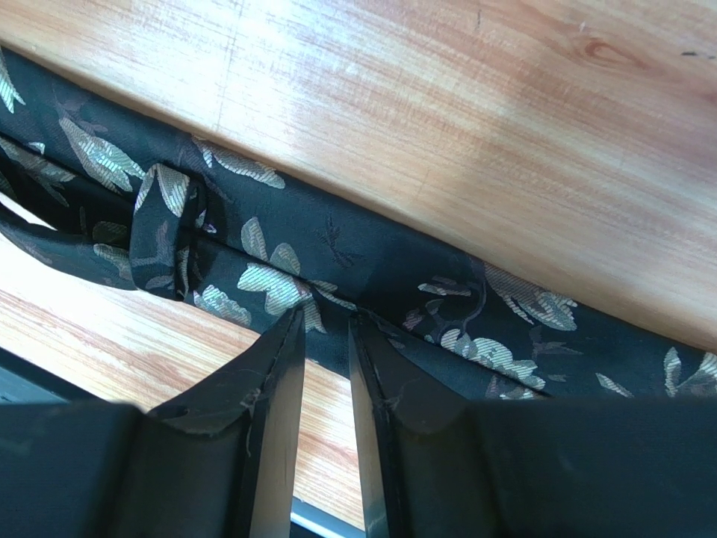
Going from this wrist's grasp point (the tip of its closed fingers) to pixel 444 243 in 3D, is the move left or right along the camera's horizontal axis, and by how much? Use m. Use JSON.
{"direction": "right", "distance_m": 0.032}

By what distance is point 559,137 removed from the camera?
0.099 metres

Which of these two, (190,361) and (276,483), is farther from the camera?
(190,361)

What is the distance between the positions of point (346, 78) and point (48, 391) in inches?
11.64

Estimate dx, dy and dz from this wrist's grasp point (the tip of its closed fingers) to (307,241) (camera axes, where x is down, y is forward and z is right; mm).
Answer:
(-24, -17, -4)

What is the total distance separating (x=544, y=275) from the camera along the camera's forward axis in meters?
0.121

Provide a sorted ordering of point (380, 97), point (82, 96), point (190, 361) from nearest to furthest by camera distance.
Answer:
1. point (380, 97)
2. point (82, 96)
3. point (190, 361)

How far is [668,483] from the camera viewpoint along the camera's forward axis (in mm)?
32

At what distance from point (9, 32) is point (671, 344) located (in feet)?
0.621

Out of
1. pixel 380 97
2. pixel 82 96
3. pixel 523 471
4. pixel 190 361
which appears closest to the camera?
pixel 523 471

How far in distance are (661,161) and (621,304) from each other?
0.038 meters

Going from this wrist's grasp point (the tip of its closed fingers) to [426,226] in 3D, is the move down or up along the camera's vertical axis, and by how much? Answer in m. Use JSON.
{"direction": "up", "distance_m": 0.027}

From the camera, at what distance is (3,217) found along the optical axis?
0.145 m

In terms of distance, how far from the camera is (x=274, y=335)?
0.121m

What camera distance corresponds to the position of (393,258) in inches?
4.99

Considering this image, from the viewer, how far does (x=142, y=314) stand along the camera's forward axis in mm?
196

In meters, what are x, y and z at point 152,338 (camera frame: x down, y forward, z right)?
(0.030, 0.206, -0.090)

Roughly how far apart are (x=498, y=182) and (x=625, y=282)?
1.50 inches

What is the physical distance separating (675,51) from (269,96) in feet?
0.263

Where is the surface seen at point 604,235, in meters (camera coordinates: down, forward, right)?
(-0.007, 0.109, 0.054)

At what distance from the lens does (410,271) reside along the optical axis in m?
0.128

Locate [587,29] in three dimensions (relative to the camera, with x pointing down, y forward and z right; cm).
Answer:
(-4.2, 8.6, 4.0)

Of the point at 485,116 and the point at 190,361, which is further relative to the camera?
the point at 190,361

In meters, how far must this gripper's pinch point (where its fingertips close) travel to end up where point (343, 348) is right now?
0.010

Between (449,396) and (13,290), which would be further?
(13,290)

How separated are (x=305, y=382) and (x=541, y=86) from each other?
0.440ft

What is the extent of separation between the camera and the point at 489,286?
124 millimetres
